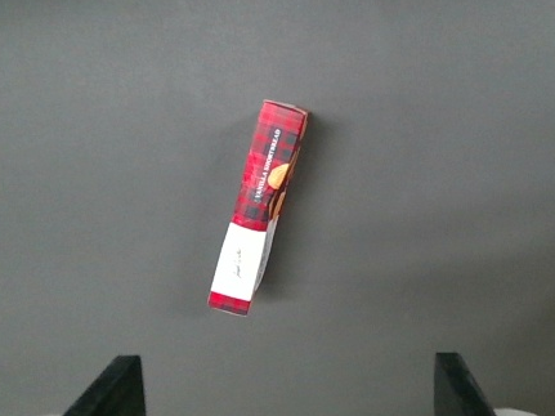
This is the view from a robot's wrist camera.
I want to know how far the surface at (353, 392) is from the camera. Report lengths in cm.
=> 60.1 cm
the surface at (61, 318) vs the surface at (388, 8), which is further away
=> The surface at (61, 318)
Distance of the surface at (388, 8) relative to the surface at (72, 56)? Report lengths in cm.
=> 34.1 cm
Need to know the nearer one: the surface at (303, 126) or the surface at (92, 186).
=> The surface at (303, 126)
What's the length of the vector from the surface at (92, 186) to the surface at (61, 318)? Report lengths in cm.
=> 16.7 cm
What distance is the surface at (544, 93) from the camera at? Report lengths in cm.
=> 51.0 cm
